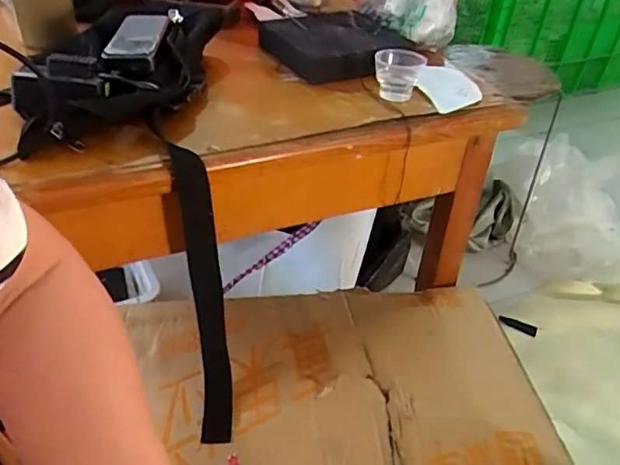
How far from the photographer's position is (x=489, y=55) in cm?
108.0

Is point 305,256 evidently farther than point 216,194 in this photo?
Yes

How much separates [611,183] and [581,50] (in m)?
0.68

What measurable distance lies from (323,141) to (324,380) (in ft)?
0.89

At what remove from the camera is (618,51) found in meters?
2.06

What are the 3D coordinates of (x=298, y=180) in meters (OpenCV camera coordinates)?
(-0.012, -0.053, 0.554)

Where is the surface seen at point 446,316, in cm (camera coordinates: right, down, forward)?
(17.9, 11.0, 71.8)

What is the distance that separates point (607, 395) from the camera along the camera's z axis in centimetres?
100.2

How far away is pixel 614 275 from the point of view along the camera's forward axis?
120.9 cm

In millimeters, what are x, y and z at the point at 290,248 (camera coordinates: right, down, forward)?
(-38, 31, 1066)

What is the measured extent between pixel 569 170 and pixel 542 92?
16.36 inches

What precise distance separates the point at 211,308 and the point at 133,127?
0.20m

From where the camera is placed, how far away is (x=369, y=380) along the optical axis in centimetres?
62.5

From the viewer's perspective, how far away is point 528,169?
1260 mm

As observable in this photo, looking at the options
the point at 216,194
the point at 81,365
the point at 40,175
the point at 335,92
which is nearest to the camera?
the point at 81,365

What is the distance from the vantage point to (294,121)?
538 mm

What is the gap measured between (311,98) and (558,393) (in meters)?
0.73

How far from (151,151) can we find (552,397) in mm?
835

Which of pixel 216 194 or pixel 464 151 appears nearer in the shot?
pixel 216 194

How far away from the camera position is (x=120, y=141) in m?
0.49

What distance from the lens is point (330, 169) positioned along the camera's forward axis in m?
0.56

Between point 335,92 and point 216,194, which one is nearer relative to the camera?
point 216,194

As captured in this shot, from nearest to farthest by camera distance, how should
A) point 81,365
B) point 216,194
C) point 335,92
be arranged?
point 81,365 < point 216,194 < point 335,92
